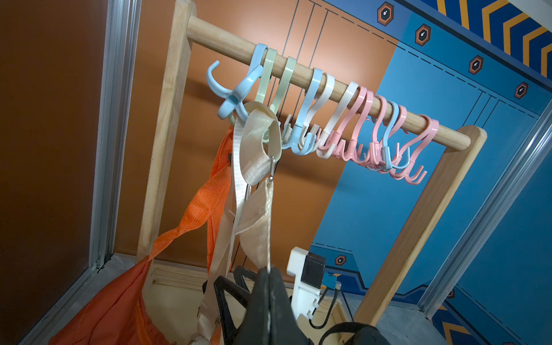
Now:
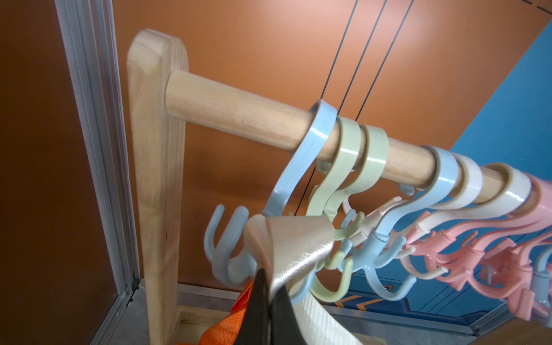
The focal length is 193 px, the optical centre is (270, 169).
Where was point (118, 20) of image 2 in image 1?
[142, 21]
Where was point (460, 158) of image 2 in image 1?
[326, 72]
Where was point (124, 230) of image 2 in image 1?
[110, 189]
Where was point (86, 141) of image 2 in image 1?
[100, 98]
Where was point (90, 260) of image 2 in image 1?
[77, 207]
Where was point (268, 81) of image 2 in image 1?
[239, 69]
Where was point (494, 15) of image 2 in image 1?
[366, 43]
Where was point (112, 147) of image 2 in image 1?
[118, 108]
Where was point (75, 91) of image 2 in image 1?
[103, 59]
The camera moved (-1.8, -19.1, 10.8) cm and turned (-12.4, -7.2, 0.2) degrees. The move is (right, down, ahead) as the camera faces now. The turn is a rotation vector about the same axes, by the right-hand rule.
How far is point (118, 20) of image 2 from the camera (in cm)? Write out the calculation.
Match in image 1: (142, 21)
Lens distortion: small, but non-square pixels can throw off triangulation
Depth by eye ≈ 26.7 cm
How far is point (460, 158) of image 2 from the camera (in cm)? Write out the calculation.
Match in image 1: (326, 72)
Lens distortion: small, but non-square pixels can throw off triangulation
Depth by eye ≈ 14.0 cm
